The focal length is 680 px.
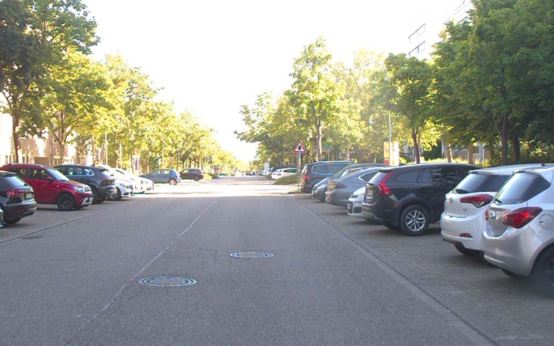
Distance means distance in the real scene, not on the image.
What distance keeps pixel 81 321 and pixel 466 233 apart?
20.1 feet

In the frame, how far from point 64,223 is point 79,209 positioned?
692 cm

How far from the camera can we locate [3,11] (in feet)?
88.4

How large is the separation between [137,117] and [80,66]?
23856 millimetres

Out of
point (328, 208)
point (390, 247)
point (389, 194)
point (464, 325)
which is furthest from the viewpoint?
point (328, 208)

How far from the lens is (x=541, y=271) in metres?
7.79

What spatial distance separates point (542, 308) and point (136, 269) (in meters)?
5.62

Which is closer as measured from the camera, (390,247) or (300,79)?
(390,247)

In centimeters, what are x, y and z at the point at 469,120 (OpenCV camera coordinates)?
(980, -255, 3461)

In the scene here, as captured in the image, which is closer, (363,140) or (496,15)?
(496,15)

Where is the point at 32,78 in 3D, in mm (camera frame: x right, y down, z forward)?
(-11009, -4024, 30107)

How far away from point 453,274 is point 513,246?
1824 mm

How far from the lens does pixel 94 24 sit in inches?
1344

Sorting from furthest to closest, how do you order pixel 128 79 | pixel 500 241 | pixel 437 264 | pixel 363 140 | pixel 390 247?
pixel 363 140 → pixel 128 79 → pixel 390 247 → pixel 437 264 → pixel 500 241

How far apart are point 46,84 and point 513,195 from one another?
27251 mm

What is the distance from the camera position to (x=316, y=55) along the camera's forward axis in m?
42.4

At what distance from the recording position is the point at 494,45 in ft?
78.2

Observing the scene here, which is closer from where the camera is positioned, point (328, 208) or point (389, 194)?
point (389, 194)

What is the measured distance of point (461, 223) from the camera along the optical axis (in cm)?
1053

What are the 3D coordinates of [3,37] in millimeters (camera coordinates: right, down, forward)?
(-10815, -5086, 26433)

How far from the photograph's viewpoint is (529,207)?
7.98 metres

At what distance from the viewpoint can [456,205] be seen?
10.9m

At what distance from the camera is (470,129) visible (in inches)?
1273
